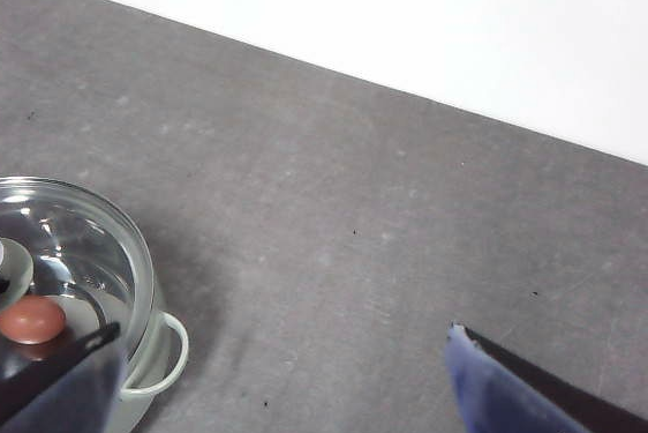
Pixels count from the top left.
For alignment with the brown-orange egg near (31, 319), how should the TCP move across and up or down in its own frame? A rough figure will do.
Left by 22cm, then down by 16cm
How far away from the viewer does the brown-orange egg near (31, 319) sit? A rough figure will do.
45cm
